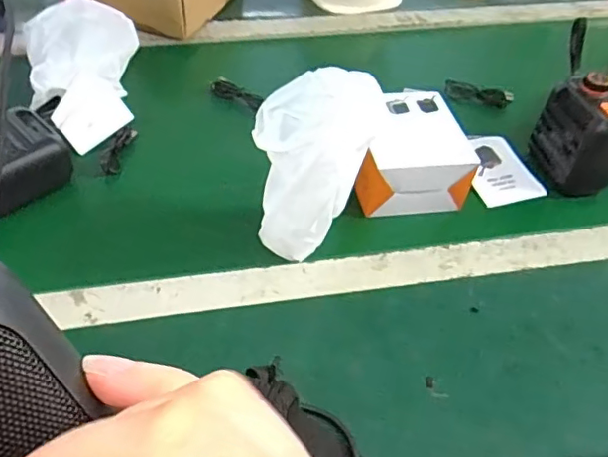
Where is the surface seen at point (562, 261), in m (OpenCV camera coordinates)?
(0.230, 0.030, 0.520)

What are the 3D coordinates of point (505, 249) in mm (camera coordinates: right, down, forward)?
(182, 20, 523)

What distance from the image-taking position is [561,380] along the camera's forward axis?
1.434 ft

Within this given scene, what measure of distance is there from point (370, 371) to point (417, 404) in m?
0.04

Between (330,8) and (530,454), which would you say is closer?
(530,454)

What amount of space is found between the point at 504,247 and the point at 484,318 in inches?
3.40

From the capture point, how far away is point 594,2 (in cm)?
87.7

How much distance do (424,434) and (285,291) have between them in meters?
0.15

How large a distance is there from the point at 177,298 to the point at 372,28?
525 mm

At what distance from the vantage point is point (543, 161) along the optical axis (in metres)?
0.61

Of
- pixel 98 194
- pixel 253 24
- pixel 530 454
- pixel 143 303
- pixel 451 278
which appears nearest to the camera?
pixel 530 454

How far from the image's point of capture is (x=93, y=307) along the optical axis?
0.43 m

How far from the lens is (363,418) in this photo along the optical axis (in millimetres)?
401

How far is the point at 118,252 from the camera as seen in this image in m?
0.59

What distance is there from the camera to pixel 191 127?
30.87 inches

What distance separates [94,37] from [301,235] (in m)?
0.39

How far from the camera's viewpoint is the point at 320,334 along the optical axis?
0.44 meters

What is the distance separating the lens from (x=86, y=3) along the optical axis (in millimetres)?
650

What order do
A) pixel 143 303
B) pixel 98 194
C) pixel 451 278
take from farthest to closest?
pixel 98 194 → pixel 451 278 → pixel 143 303

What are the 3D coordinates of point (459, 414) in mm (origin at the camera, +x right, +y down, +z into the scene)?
(111, 134, 408)

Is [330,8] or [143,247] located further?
[330,8]

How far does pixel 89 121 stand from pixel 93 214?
9.9 cm

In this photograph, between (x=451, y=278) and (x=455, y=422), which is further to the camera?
(x=451, y=278)
